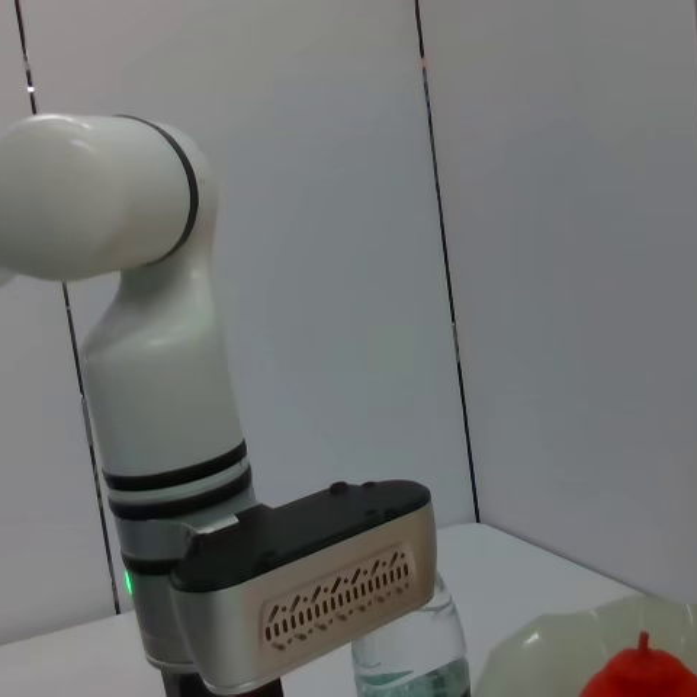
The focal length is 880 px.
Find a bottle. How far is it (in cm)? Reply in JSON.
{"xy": [414, 657], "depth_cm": 44.5}
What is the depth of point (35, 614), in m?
0.846
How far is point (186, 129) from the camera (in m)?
0.876
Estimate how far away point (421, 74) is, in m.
0.960
